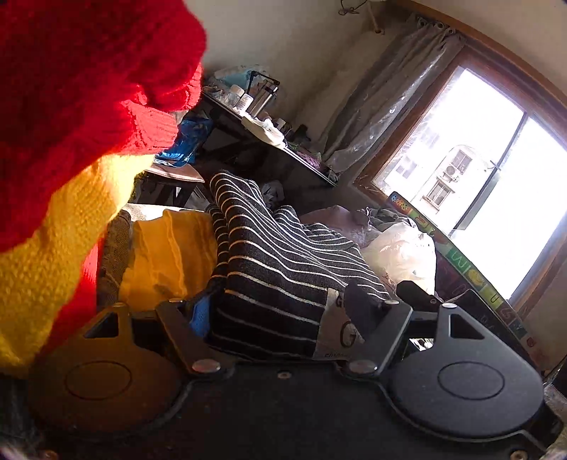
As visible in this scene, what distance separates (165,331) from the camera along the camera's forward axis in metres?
0.074

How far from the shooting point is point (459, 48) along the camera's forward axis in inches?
52.86

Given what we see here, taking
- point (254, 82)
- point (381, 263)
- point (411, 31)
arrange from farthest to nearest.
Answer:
point (411, 31) → point (254, 82) → point (381, 263)

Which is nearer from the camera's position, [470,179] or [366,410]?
[366,410]

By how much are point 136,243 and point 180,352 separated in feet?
0.471

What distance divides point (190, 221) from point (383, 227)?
1237 mm

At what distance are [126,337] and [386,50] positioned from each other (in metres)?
2.178

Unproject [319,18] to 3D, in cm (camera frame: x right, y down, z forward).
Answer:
(24.0, -143.4, 137.7)

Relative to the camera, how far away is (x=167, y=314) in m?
0.086

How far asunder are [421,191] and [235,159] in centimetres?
131.1

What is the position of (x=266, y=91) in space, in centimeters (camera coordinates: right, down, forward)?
(-9.9, -73.0, 128.0)

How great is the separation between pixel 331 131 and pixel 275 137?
0.820 metres

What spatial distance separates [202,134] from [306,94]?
1209 mm

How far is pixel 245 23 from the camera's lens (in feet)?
3.686

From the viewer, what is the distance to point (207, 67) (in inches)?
46.94

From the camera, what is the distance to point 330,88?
1.833 m

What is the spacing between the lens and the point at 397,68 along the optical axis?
4.913 feet

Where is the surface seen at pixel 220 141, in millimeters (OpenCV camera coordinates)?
(-426, -582, 1666)

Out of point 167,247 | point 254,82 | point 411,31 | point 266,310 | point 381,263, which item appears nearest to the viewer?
point 266,310

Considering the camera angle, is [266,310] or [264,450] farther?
[266,310]

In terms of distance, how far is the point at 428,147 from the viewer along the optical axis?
1.581 meters

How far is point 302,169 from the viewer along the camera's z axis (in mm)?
1885

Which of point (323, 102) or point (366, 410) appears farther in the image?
point (323, 102)
